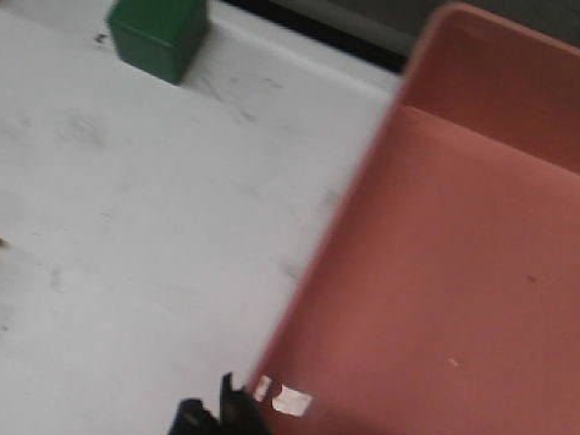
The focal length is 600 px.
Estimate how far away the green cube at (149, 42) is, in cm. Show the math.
Real span ≈ 5.7 cm
Edge pixels: (115, 42), (200, 42)
Apparent span = 200 - 115 = 85 px
Distance = focal length × real span / apparent span = 600 × 5.7 / 85 = 40.2 cm
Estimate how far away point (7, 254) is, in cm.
40.9
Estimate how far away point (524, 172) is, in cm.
39.7
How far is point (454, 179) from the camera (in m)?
0.40
